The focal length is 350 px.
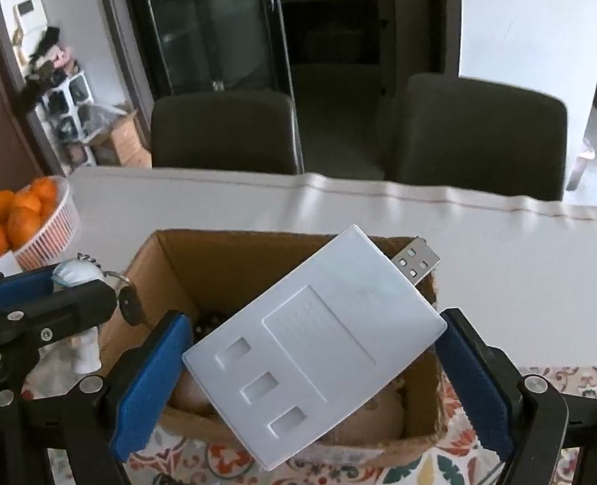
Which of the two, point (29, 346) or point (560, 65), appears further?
point (560, 65)

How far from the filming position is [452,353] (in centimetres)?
9.6

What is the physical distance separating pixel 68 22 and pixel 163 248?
6.376 feet

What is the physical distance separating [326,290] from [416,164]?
639mm

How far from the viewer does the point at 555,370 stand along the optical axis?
0.929 feet

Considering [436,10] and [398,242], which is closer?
[398,242]

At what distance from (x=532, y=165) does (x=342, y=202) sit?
1.369 ft

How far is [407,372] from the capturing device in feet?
0.97

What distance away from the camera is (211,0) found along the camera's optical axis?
1.22 metres

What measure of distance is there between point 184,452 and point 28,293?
0.25m

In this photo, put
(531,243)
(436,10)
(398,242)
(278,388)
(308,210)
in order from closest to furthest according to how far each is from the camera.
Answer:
1. (278,388)
2. (398,242)
3. (531,243)
4. (308,210)
5. (436,10)

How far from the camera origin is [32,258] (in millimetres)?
463

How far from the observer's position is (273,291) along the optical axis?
0.365 ft

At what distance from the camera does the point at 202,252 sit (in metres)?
0.30

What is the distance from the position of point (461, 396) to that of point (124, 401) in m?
0.09

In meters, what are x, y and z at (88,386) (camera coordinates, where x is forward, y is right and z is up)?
(0.071, -0.054, -0.038)

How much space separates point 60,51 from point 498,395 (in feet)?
7.21

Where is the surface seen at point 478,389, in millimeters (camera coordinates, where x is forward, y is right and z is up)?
(77, 47, -40)

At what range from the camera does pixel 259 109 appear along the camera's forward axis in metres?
0.61

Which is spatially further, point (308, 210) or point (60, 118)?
point (60, 118)

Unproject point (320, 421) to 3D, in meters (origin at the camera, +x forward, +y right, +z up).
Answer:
(0.095, 0.006, -0.055)

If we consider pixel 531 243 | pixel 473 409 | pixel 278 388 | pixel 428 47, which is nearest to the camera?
pixel 473 409

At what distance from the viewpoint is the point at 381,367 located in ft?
0.33
